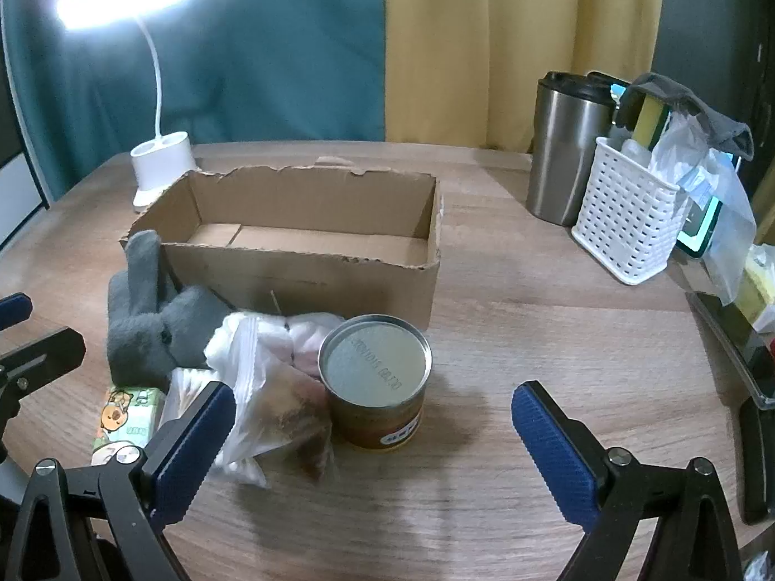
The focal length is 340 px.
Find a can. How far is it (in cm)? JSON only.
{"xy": [376, 360], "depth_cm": 16.5}
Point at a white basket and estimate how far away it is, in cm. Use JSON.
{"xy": [630, 221], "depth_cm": 24.5}
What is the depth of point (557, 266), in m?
0.296
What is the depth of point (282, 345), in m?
0.197
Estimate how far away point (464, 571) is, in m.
0.127
